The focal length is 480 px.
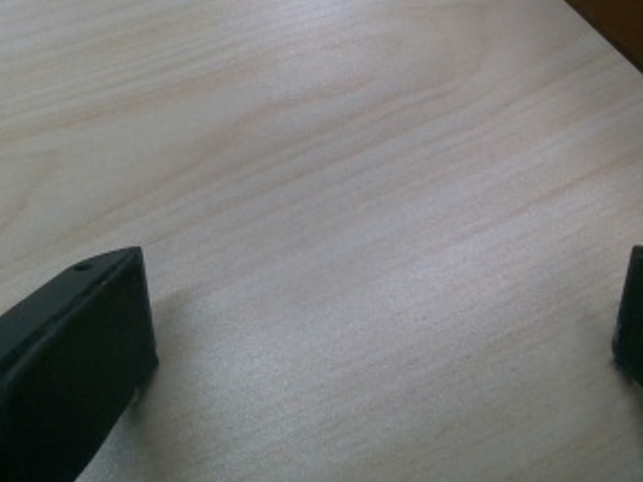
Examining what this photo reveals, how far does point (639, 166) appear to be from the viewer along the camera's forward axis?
0.385ft

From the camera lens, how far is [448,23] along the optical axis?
14.1 cm

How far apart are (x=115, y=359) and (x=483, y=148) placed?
96mm

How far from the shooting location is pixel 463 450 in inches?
3.62

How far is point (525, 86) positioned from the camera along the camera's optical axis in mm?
130

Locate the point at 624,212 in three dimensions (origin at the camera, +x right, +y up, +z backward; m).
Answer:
(0.073, 0.007, -0.112)

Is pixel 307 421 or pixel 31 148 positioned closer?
pixel 307 421

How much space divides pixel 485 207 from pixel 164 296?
0.254 feet

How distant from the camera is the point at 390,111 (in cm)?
12.7

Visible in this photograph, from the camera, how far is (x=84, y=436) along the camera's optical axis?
0.07m

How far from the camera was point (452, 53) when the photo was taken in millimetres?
135

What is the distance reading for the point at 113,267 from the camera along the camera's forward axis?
0.08 m

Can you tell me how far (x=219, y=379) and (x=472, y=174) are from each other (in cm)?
7.6

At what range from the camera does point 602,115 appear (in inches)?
4.91

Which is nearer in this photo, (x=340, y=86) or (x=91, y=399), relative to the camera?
(x=91, y=399)

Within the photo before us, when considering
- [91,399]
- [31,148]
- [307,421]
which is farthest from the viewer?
[31,148]

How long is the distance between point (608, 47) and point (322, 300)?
0.11 meters

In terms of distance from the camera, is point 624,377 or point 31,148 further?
point 31,148

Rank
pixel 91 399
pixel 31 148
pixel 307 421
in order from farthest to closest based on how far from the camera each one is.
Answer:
pixel 31 148
pixel 307 421
pixel 91 399

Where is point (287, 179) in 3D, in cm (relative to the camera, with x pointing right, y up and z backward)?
(-0.8, 1.5, -11.9)

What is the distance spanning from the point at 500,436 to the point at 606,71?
0.343 feet

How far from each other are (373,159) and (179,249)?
5.2 cm

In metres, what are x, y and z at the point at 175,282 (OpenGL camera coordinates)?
(-0.033, -0.009, -0.108)
